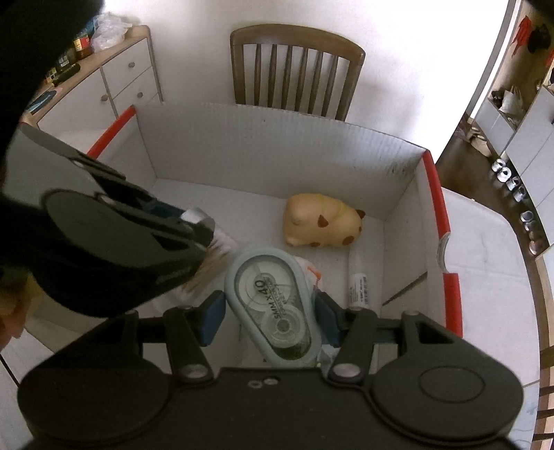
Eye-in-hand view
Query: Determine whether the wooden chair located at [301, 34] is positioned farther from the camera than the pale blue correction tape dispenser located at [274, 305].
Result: yes
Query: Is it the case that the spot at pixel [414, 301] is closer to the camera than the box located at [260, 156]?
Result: yes
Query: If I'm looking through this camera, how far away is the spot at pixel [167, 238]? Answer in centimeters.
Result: 9.6 cm
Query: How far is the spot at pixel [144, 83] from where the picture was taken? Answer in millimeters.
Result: 769 mm
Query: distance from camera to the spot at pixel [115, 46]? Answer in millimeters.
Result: 594 mm
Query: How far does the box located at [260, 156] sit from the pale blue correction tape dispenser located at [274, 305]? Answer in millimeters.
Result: 145 mm
